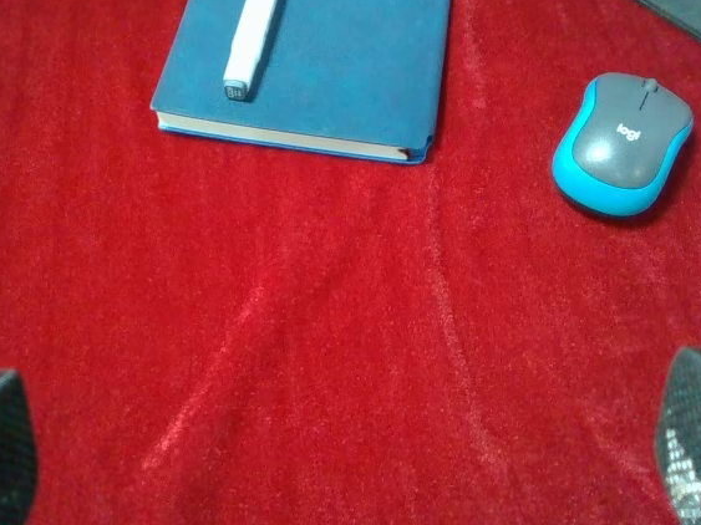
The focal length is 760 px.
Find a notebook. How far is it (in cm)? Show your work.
Pixel: (349, 76)
Edges: (183, 16), (445, 47)
Size in the image = √((445 - 183)² + (47 - 16)²) = 264 px
Real size ≈ 15.7 cm
Depth = focal length × real size / size in the image = 760 × 15.7 / 264 = 45.2 cm
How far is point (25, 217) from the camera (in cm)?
40.8
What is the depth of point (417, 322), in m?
0.373
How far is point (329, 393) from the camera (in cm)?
35.5
